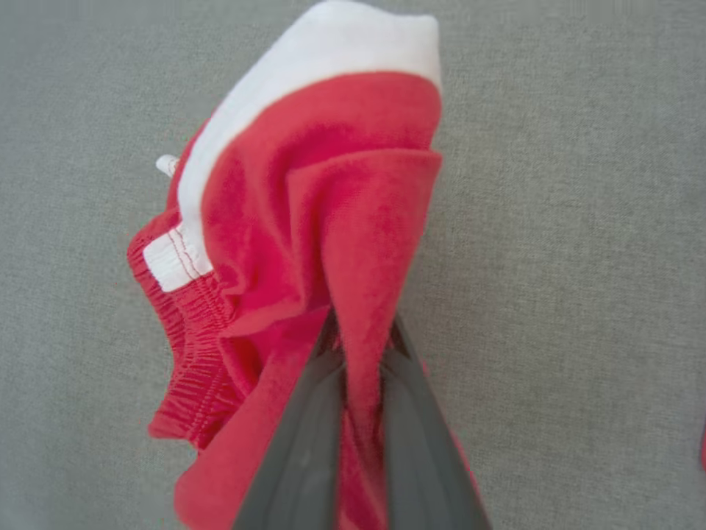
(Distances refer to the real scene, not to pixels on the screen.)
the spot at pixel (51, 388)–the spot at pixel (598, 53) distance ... 14 in
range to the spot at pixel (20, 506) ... 9 in
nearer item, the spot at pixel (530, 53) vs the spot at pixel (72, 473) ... The spot at pixel (530, 53)
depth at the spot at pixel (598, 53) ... 7 in
